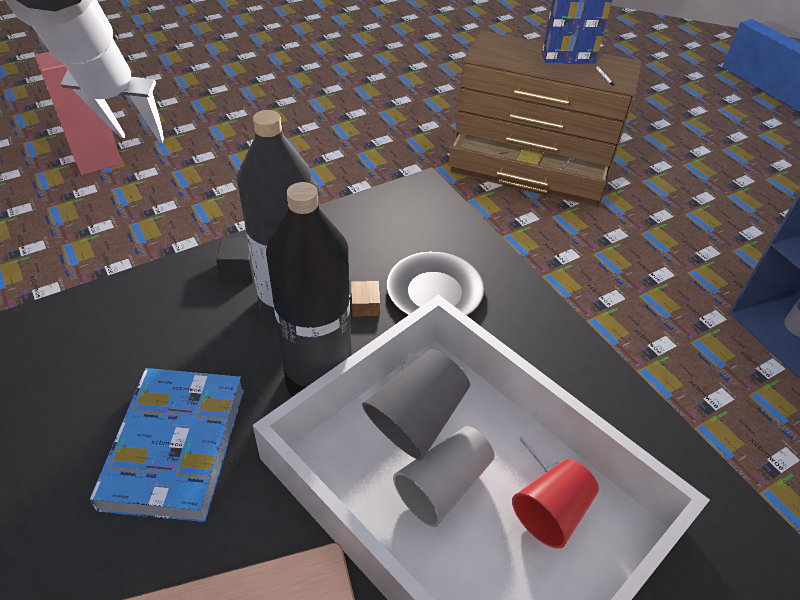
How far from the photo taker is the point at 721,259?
220.6 cm

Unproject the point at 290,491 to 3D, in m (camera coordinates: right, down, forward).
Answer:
(-0.127, 0.222, 0.788)

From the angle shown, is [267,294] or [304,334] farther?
[267,294]

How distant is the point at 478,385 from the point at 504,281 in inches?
8.03

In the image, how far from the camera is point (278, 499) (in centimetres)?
78.3

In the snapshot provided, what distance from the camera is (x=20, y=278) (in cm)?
204.3

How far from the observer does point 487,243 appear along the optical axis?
1.092 metres

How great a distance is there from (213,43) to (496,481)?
2.805m

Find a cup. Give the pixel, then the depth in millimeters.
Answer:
[418,402], 720 millimeters

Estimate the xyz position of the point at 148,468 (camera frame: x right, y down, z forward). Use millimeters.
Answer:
(-285, 191, 771)

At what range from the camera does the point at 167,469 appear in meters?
0.771

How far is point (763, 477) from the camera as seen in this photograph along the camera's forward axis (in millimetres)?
1675

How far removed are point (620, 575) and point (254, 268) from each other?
571mm

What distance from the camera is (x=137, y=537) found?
29.44 inches

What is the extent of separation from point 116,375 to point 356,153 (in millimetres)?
1773

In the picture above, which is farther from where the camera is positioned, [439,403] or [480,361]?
[480,361]

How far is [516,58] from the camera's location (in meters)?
2.173

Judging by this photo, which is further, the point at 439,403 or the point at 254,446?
the point at 254,446

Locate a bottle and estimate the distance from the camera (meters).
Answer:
(309,290), 0.714 meters
